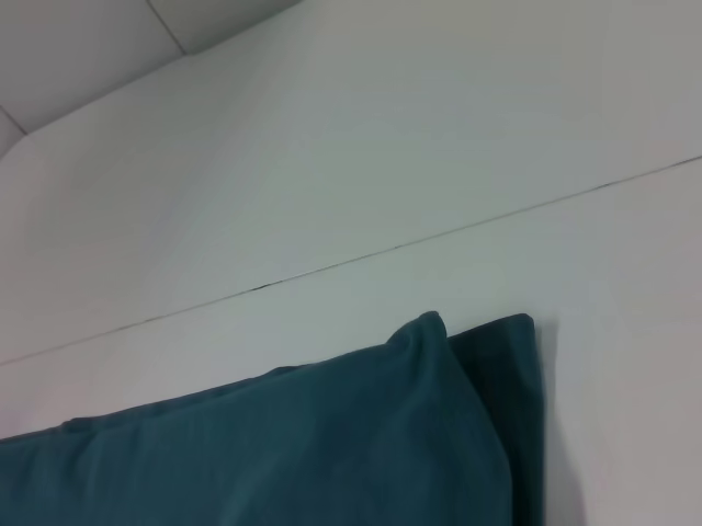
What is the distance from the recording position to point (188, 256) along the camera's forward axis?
591mm

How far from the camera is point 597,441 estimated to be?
11.39 inches

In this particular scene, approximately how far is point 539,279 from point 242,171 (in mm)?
373

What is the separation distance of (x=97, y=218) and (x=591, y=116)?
0.553 m

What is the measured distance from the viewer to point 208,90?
872mm

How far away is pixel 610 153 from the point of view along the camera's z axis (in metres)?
0.410

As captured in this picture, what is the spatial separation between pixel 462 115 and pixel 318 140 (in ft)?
0.498

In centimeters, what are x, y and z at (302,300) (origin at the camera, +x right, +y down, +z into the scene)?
(-3.9, 2.5, 46.4)

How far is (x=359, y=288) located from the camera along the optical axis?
442mm

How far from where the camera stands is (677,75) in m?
0.431

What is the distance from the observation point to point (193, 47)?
3.308 ft

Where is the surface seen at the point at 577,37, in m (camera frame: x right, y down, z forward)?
(0.171, -0.177, 0.521)

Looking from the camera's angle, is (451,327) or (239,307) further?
(239,307)

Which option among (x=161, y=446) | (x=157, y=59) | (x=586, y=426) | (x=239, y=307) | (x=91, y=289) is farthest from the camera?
(x=157, y=59)

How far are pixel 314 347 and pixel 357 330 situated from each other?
0.102ft

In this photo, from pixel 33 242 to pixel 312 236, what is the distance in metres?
0.462

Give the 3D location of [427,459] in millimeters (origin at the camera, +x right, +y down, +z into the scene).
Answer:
(31, 86, 294)

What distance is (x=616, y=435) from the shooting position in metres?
0.287

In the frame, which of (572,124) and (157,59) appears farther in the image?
(157,59)

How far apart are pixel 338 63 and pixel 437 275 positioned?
39.2 centimetres

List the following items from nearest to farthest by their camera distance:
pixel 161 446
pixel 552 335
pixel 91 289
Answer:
pixel 552 335, pixel 161 446, pixel 91 289

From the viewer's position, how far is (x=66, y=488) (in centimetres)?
45.0

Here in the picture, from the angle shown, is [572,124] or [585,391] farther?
[572,124]
